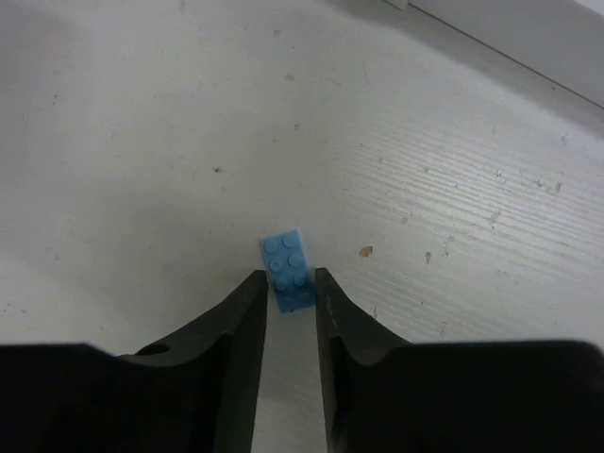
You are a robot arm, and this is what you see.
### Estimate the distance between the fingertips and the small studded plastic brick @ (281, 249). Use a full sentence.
The separation between the fingertips and the small studded plastic brick @ (281, 249) measures 0.013 m.

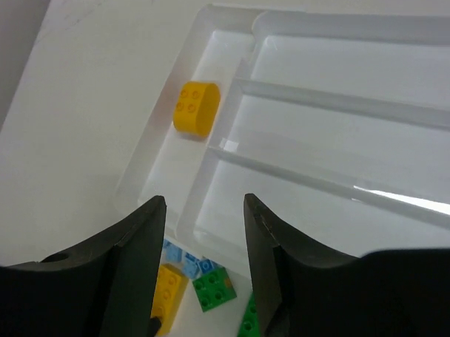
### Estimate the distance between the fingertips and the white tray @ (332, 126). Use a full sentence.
The separation between the fingertips and the white tray @ (332, 126) measures 0.193 m.

